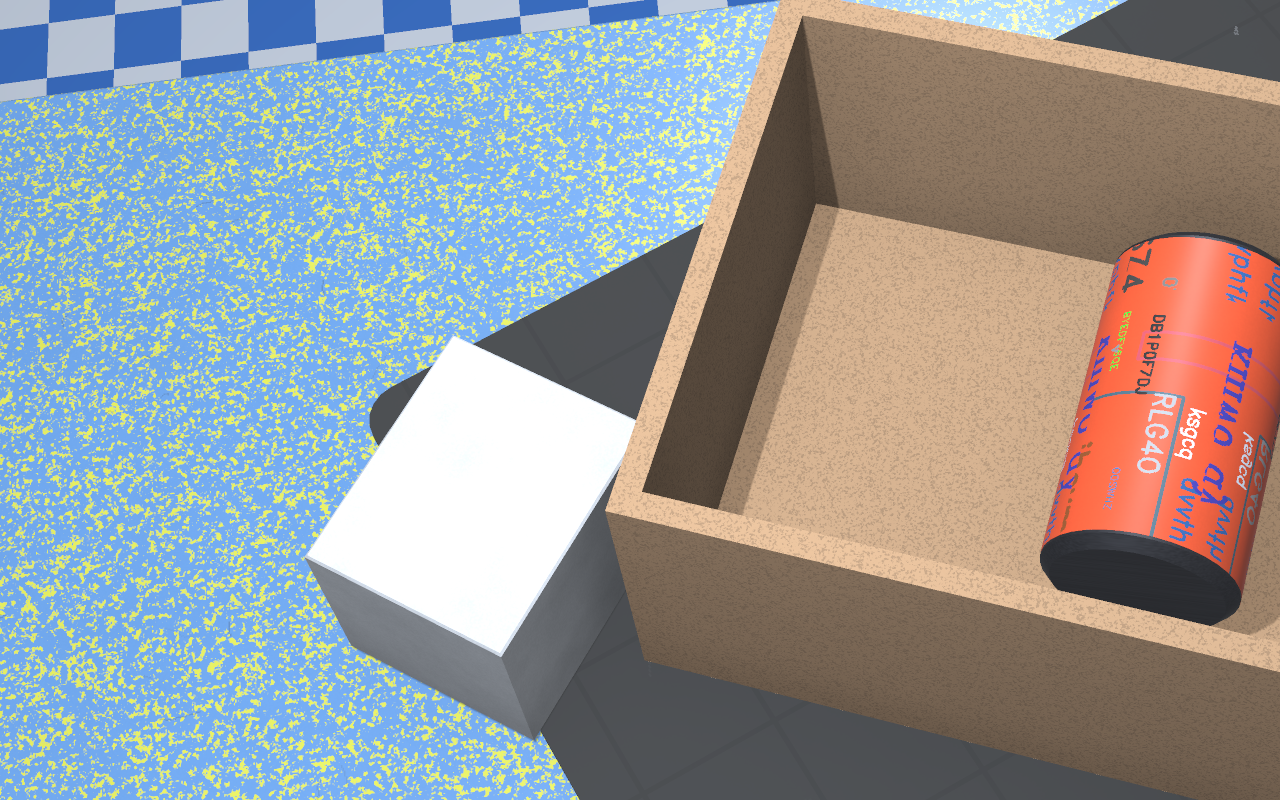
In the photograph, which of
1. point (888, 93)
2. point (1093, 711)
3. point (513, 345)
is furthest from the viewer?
point (513, 345)

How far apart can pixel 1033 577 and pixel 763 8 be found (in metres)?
0.267

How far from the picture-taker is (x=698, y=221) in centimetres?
94.6

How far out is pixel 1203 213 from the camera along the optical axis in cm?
86.7

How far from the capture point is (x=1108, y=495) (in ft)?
2.632

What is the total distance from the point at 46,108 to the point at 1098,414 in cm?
44.4

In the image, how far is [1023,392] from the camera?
89.3cm

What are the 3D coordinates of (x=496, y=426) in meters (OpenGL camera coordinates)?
(-0.047, -0.009, -0.824)

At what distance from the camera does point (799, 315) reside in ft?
3.007

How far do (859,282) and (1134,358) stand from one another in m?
0.129

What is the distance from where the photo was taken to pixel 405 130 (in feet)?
3.214

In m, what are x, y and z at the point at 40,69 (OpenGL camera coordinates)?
(-0.452, 0.249, -1.887)

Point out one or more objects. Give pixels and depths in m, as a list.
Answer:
- box (481, 537): 0.805 m

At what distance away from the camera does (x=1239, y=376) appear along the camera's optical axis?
81.9cm

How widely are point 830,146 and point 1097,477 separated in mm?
168

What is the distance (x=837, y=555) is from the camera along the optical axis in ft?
2.436

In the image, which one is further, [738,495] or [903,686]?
[738,495]

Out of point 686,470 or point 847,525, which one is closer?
point 686,470
